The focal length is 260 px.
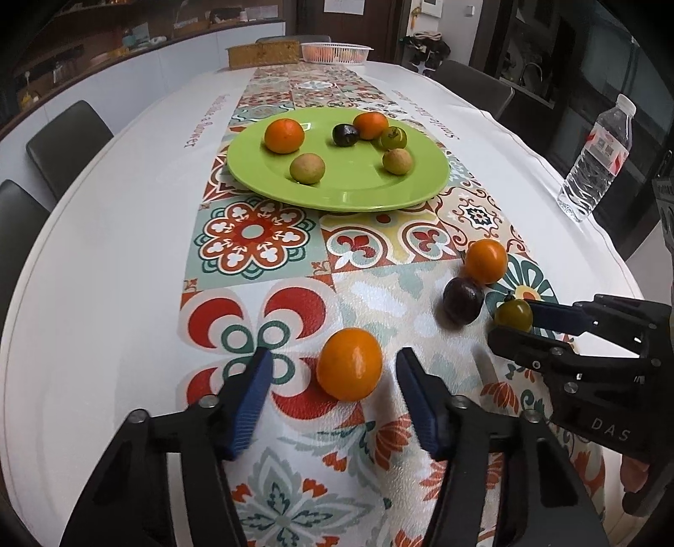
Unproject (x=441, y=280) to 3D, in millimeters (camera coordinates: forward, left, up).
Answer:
(165, -73, 3)

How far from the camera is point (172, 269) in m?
0.157

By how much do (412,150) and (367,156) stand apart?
52mm

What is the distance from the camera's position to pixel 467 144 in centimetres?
31.1

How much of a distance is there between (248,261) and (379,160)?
6.49 inches

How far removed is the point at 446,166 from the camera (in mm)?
214

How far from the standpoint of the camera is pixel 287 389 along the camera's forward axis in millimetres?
122

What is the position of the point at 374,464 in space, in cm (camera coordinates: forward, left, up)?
(10.3, -2.0, -8.7)

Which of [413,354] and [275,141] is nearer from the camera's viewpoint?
[413,354]

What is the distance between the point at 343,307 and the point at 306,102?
377 mm

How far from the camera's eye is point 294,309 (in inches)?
5.80

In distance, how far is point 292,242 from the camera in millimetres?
174

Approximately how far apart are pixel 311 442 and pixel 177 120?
50.6 centimetres

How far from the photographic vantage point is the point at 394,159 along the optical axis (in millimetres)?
207

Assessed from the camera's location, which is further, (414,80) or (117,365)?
(414,80)

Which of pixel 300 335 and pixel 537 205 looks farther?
pixel 537 205

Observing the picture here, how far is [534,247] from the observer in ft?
0.648
